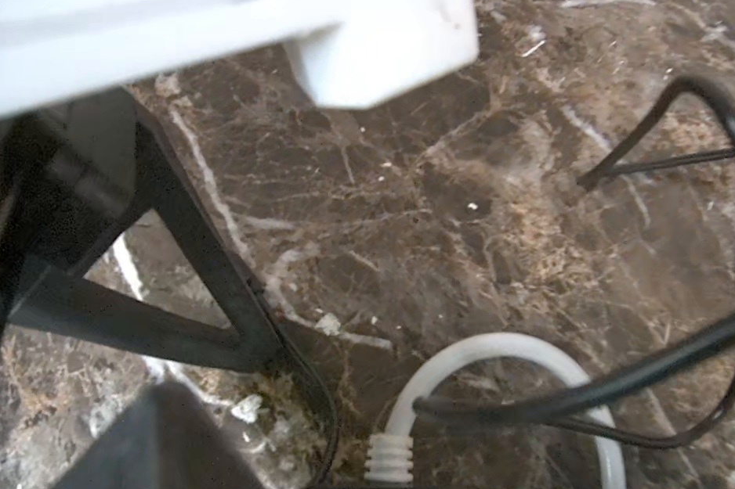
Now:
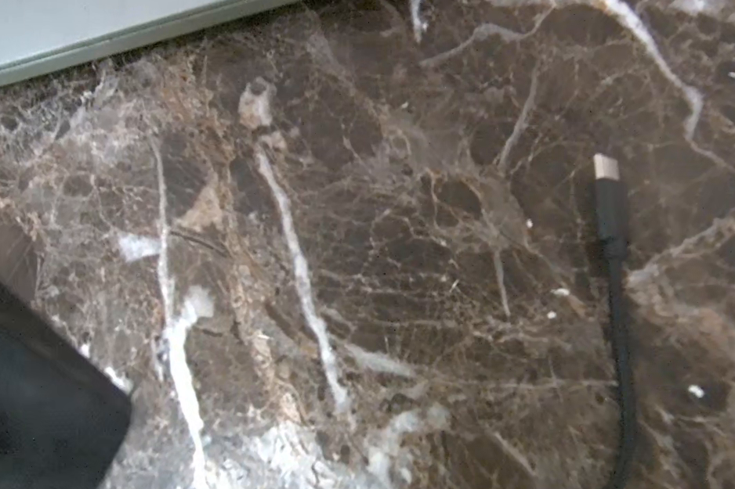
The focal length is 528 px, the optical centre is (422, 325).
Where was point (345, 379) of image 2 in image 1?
[245, 237]
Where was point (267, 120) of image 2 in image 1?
[177, 90]
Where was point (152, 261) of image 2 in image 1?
hidden
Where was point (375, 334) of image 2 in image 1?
[264, 207]
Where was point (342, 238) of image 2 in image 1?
[237, 154]
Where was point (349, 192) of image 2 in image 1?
[239, 126]
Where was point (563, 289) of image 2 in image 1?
[387, 163]
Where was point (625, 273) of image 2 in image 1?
[424, 148]
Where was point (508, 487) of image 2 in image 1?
[361, 281]
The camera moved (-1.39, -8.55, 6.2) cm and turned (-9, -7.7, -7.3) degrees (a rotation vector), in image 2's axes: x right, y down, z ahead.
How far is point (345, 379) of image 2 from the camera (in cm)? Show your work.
Match in image 1: (245, 237)
Lens distortion: small
Without the rotation = (245, 237) rotated by (9, 7.7, 7.3) degrees = (333, 136)
Shift in y = 136 - 379 = -243 px
Pixels from centre = 136 - 325 = -189 px
Depth = (focal length * move down - pixels from centre * move ahead) / shift = (528 * (-8.55) - (-189) * 6.2) / (-243) = (-4514.4 - (-1171.8)) / (-243) = -3342.6 / (-243) = 13.8 cm
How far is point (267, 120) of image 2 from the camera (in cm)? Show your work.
Match in image 1: (177, 90)
Lens distortion: small, but non-square pixels can throw off triangulation
Depth by eye: about 16.7 cm
